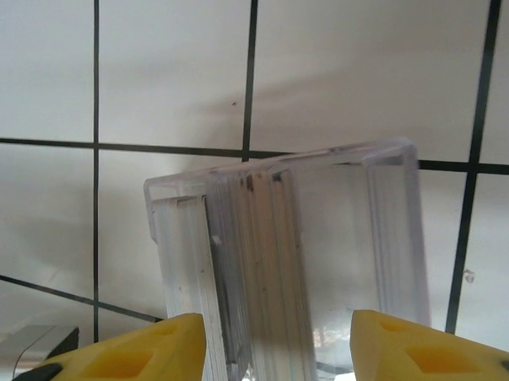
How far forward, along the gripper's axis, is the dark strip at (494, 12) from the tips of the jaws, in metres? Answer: about 0.076 metres
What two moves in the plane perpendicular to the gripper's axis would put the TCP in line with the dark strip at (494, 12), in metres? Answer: right by 0.082 metres / up by 0.082 metres
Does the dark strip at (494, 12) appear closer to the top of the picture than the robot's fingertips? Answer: yes
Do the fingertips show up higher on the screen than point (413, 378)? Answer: yes
